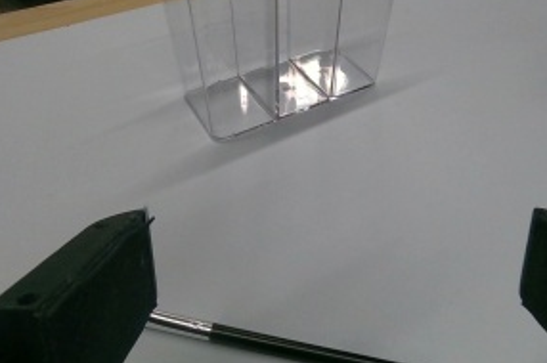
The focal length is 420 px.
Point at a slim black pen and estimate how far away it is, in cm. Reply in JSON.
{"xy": [205, 331], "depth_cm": 17.9}
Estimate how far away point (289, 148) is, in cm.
25.6
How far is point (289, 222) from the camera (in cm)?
22.0
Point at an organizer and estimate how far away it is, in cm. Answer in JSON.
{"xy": [278, 33], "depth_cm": 22.3}
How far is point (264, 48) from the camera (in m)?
0.23
